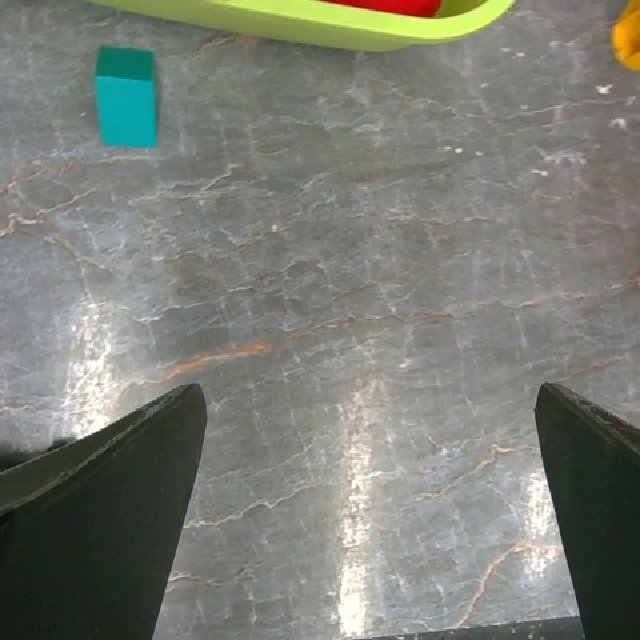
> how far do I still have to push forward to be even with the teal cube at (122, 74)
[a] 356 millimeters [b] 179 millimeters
[b]
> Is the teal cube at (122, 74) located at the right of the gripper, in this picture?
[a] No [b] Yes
[a]
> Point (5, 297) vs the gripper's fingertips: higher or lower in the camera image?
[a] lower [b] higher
[b]
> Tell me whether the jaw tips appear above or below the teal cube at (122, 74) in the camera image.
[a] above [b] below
[b]
